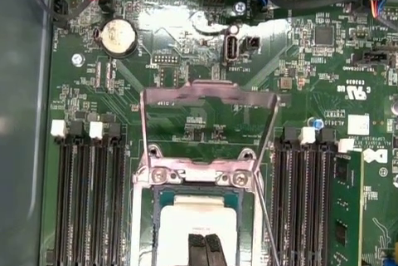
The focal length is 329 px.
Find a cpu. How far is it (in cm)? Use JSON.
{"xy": [194, 225], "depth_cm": 18.1}
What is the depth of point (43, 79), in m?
0.189
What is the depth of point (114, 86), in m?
0.194
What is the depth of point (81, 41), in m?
0.194
